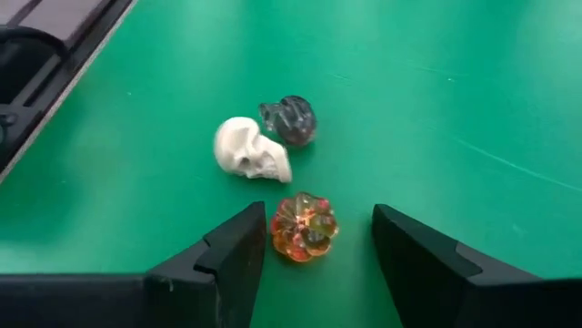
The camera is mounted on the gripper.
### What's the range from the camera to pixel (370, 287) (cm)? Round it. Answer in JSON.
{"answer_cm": 10}

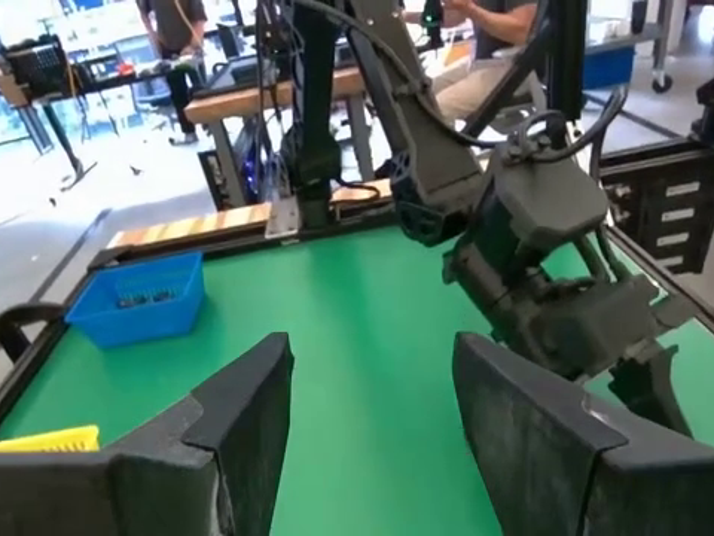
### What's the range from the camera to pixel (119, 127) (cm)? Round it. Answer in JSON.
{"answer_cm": 398}

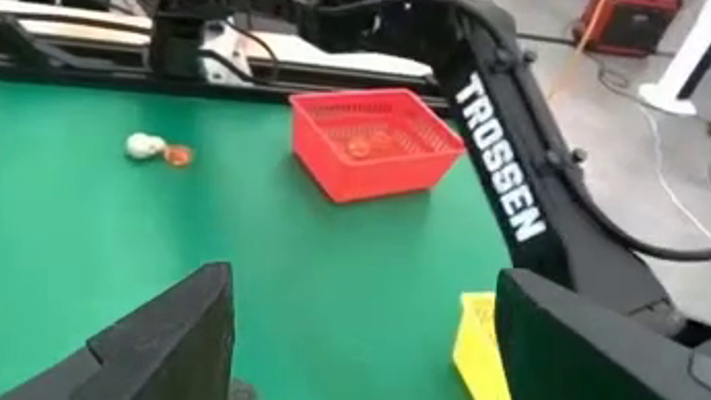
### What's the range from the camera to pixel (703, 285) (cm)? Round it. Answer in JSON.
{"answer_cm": 232}

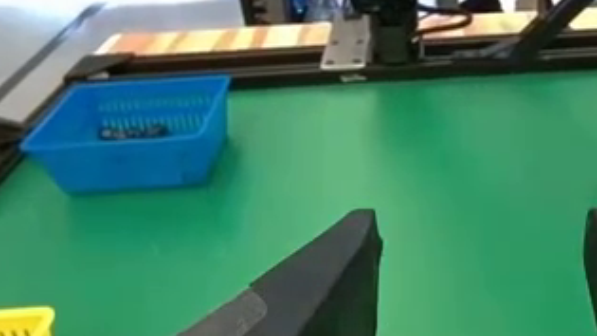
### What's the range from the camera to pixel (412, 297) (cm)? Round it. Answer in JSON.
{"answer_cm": 42}

